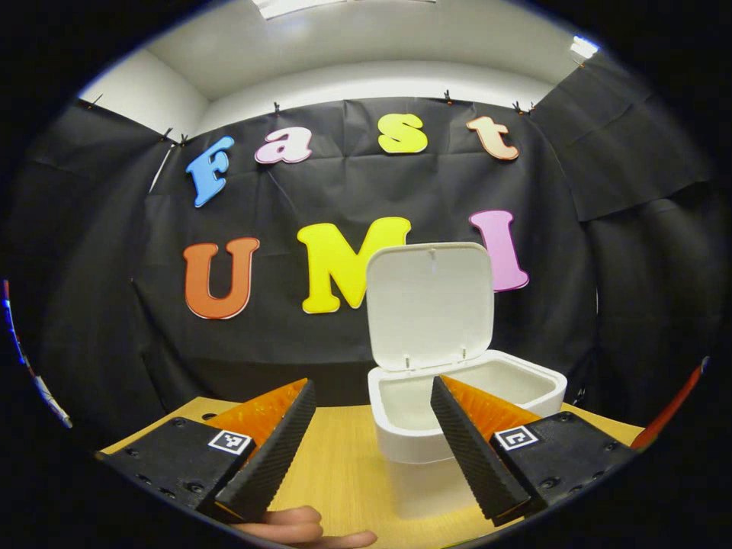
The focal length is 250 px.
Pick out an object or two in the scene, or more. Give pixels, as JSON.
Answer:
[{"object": "white desktop bin", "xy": [408, 442]}]

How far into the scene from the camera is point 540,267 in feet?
2.132

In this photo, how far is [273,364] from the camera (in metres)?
0.598

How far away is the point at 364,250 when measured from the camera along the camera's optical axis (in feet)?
2.279

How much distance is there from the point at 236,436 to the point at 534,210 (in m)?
0.936

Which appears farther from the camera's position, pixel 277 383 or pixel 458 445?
pixel 277 383

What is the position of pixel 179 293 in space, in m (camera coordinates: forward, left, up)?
(0.628, 0.615, -0.068)

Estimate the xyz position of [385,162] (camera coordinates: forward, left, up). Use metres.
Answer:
(0.768, -0.065, 0.447)

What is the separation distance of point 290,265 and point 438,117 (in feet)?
3.030

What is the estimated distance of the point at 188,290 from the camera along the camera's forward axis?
0.633 m

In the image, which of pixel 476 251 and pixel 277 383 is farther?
pixel 277 383

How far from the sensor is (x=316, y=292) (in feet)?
2.180

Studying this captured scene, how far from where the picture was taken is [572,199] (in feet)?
2.055

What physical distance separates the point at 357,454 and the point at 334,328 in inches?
14.79

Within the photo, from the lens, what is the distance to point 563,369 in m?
0.574

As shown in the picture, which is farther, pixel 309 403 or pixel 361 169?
pixel 361 169

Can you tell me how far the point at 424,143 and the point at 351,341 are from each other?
827 millimetres

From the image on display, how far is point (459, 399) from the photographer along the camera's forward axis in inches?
4.28
